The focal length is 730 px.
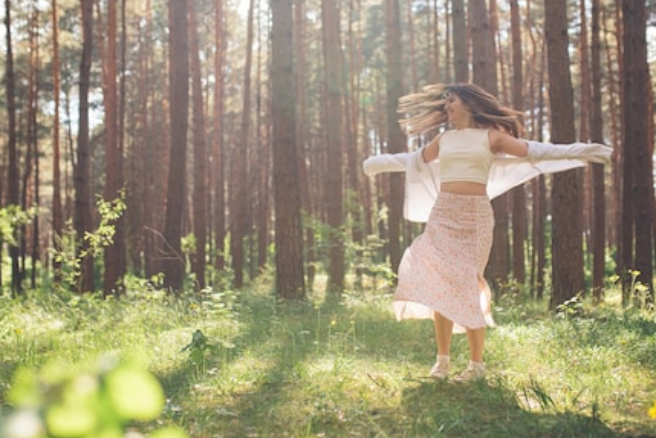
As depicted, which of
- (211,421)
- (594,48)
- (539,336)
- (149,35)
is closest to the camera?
(211,421)

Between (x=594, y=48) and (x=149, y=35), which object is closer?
(x=594, y=48)

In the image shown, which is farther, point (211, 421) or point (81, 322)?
point (81, 322)

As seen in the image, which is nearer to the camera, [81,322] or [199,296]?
[81,322]

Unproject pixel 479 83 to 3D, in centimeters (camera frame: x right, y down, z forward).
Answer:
(284, -254, 1356)

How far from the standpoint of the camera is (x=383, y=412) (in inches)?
201

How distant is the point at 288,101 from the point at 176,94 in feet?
9.64

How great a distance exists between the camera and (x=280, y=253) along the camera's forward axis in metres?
11.9

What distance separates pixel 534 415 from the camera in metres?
4.86

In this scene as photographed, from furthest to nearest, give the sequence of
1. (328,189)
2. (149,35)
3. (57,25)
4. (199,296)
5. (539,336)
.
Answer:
(149,35) > (57,25) > (328,189) > (199,296) > (539,336)

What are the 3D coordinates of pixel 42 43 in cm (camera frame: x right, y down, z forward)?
(-1095, -673, 2883)

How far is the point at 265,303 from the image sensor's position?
36.9 feet

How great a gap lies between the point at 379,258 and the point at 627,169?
20.3 m

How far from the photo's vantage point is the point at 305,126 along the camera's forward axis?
3117 cm

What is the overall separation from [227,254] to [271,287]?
9.29m

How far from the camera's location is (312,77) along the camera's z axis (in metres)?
38.9

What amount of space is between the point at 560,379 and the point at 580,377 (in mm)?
160

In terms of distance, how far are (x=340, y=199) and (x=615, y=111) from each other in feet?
59.4

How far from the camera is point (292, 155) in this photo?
39.4 feet

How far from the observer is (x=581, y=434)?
4449 millimetres

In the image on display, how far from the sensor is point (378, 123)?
1497 inches

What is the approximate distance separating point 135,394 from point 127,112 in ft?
130

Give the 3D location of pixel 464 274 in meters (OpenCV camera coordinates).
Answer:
(1.15, 0.47, 6.15)
